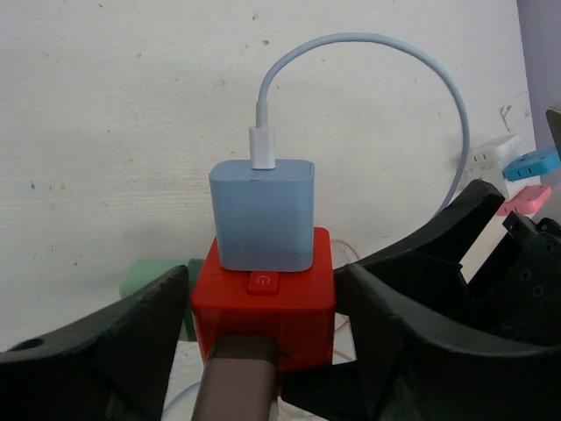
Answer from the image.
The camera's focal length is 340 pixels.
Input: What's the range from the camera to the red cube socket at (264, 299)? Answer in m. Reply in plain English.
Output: 0.136 meters, roughly.
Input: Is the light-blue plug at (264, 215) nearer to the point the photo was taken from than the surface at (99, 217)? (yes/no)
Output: Yes.
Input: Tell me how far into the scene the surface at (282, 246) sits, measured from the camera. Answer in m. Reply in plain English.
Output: Its depth is about 0.142 meters.
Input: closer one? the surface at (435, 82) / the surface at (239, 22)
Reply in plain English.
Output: The surface at (239, 22) is the nearer one.
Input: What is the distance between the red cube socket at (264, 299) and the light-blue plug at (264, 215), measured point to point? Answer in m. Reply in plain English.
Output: Close to 0.033 meters.
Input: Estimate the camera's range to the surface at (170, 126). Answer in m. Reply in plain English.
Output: Maybe 0.295 meters.
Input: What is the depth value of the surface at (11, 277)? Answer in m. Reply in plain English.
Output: The depth is 0.233 meters.
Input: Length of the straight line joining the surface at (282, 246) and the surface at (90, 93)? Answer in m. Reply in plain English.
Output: Approximately 0.224 meters.
